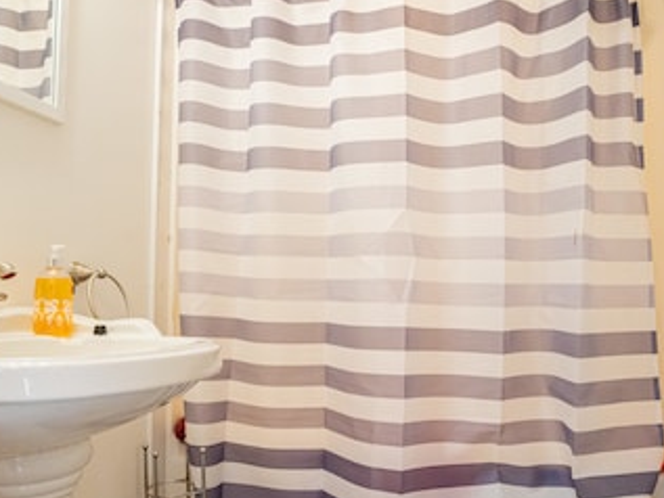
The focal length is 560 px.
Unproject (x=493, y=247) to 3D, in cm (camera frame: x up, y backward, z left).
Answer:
(0, -145, -41)

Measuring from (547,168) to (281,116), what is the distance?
0.71 meters

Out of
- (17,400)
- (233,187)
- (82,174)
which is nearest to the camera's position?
(17,400)

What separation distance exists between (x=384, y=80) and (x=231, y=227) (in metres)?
0.57

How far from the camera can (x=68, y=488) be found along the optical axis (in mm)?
801

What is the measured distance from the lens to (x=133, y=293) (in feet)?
5.00

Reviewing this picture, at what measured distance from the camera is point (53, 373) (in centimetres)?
59

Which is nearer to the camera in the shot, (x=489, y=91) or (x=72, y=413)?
(x=72, y=413)

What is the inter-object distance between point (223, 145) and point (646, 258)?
1148 millimetres

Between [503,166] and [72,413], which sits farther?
[503,166]

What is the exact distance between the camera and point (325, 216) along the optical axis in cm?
157

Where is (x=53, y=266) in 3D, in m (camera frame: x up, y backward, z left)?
(-0.04, -1.09, 0.56)

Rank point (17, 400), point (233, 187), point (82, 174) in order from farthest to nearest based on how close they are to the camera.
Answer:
1. point (233, 187)
2. point (82, 174)
3. point (17, 400)

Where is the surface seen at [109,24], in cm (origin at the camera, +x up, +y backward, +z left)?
(58, -149, 58)

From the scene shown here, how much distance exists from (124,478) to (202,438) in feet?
0.76

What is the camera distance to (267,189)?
157cm

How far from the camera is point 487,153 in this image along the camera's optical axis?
1.47 m

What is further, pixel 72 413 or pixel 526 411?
pixel 526 411

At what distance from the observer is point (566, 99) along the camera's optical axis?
1.48 meters

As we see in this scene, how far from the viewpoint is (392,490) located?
54.3 inches

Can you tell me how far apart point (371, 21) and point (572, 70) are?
52 centimetres

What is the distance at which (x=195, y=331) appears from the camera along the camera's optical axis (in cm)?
154

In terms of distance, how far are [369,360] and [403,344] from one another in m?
0.10
